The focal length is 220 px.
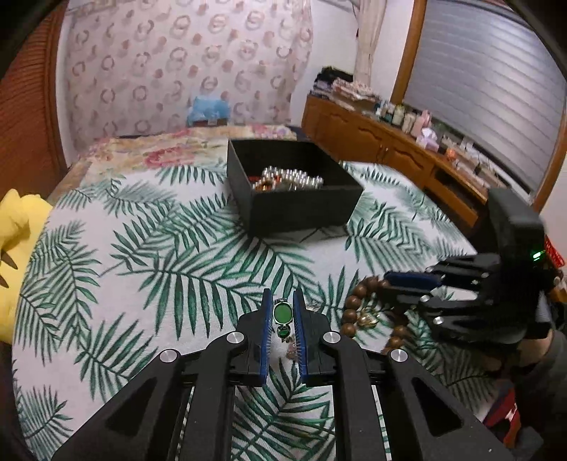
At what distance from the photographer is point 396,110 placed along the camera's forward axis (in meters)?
1.405

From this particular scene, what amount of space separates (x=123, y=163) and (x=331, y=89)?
5.934ft

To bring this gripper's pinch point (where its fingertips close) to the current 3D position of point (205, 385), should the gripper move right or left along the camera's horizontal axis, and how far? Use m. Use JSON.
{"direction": "left", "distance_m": 0.024}

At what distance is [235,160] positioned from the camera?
0.223m

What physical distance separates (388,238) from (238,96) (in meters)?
2.015

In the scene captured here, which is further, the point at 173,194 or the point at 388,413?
the point at 173,194

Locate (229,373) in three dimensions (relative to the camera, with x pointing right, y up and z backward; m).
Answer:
(-0.018, -0.045, -0.064)

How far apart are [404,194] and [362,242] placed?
209 mm

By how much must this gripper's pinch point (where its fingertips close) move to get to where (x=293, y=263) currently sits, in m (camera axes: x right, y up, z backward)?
(0.010, 0.013, -0.078)

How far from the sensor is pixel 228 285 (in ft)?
0.587

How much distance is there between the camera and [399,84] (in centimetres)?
133.7

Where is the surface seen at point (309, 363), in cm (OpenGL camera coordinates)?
(1.0, -4.4, -7.0)

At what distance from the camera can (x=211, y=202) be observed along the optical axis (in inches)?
9.87

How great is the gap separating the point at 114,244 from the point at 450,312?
0.319m

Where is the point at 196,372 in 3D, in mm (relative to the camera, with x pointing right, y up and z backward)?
(-31, -47, -63)

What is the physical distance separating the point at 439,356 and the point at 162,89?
218.7 cm

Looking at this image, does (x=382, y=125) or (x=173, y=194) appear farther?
(x=382, y=125)

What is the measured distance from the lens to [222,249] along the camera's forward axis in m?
0.204

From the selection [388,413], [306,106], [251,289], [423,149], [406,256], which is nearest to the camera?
[388,413]

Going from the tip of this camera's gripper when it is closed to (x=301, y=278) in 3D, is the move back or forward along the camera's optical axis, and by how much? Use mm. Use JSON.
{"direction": "forward", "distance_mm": 67}

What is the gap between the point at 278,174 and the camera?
10.72 inches

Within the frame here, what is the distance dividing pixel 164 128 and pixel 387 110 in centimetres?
198.8

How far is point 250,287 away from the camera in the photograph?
18.2 centimetres

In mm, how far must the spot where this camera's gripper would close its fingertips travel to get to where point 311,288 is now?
67

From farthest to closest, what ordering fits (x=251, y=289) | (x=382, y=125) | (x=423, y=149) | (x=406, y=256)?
1. (x=382, y=125)
2. (x=423, y=149)
3. (x=406, y=256)
4. (x=251, y=289)

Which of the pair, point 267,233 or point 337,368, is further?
point 267,233

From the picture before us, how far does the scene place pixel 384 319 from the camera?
7.07 inches
